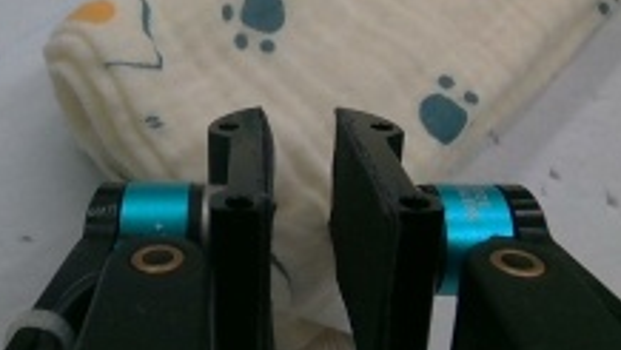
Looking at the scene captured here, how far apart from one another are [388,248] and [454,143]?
0.170 feet

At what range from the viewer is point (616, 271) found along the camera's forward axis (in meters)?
0.146

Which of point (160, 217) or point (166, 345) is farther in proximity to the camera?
point (160, 217)

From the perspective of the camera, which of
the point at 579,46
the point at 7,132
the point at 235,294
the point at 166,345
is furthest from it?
the point at 579,46

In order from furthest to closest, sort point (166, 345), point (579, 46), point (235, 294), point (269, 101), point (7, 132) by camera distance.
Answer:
point (579, 46), point (7, 132), point (269, 101), point (235, 294), point (166, 345)

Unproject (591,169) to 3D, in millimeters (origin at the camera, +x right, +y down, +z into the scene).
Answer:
(67, -2, 156)

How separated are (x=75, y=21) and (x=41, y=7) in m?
0.040

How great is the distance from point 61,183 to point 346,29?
6.7cm

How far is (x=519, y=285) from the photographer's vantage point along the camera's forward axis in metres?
0.070

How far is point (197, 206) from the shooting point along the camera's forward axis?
0.081 m

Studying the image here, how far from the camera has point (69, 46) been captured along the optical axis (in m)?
0.107

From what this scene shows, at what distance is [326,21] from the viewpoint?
129mm

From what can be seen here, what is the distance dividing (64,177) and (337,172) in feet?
0.204

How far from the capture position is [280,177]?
0.097 meters

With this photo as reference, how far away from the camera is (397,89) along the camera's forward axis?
4.87 inches

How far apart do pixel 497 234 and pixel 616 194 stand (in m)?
0.087

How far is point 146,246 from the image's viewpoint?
7.1 cm

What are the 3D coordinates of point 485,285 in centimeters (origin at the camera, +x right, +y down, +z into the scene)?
(1.9, 1.2, 7.0)

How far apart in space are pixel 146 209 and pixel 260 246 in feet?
0.055

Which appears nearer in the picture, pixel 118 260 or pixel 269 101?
pixel 118 260

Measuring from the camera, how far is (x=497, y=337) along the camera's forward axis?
0.215 ft

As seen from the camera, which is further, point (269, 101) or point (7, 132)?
point (7, 132)

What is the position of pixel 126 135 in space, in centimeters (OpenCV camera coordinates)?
(-2.9, -0.6, 9.3)
